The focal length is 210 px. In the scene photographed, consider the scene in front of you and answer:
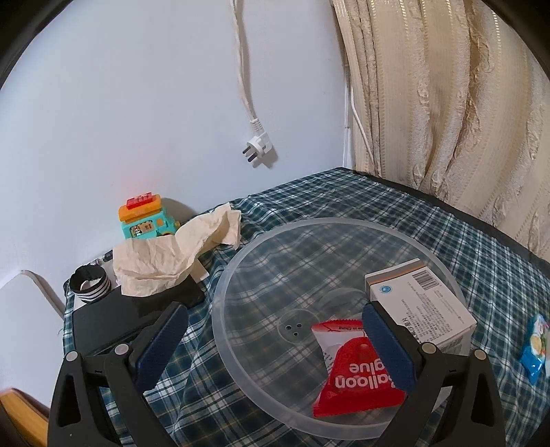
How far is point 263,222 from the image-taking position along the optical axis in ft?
1.02

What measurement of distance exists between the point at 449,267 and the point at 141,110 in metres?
0.47

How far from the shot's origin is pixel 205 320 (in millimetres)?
171

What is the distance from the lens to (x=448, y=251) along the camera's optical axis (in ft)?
0.78

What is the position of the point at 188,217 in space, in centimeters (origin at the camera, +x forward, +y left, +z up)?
(34.1, 15.1, 4.0)

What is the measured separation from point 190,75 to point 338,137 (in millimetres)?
402

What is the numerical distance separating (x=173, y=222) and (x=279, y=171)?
248mm

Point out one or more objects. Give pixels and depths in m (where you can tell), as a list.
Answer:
- clear round lid (261, 248)
- black flat case (113, 319): 0.159 m
- loose plug (257, 146): 0.336 m
- crumpled paper (172, 255): 0.230 m
- toy bus (146, 220): 0.245 m
- white box (419, 302): 0.132 m

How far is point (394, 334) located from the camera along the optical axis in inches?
2.93

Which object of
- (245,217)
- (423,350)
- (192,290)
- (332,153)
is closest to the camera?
(423,350)

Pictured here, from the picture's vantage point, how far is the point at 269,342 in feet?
0.52

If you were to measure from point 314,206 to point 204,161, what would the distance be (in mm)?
199

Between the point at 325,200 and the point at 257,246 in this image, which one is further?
the point at 325,200

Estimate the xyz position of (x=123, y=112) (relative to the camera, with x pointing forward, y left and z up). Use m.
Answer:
(0.197, 0.214, 0.179)

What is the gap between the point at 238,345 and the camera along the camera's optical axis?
146 mm

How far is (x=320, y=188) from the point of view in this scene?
0.42 metres

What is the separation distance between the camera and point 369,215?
325 millimetres

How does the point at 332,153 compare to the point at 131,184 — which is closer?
the point at 131,184
